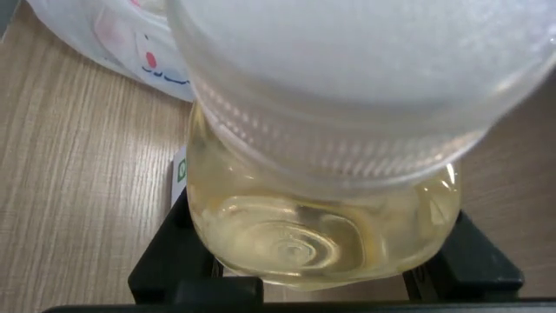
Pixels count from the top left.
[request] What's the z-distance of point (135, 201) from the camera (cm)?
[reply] 21.9 cm
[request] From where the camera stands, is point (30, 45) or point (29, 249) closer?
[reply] point (29, 249)
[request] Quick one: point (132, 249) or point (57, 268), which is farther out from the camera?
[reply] point (132, 249)
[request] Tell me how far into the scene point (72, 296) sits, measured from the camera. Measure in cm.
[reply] 17.3 cm
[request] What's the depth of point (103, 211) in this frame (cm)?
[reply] 20.3 cm
